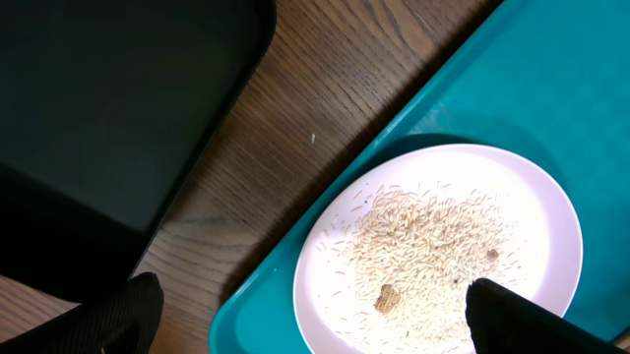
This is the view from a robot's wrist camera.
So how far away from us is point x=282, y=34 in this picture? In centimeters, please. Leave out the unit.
17.4

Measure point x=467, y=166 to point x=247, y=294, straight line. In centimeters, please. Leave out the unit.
16.0

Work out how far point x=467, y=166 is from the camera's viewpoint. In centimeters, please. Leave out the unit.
18.9

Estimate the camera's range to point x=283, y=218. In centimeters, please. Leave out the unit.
20.5

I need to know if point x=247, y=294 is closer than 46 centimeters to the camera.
Yes.

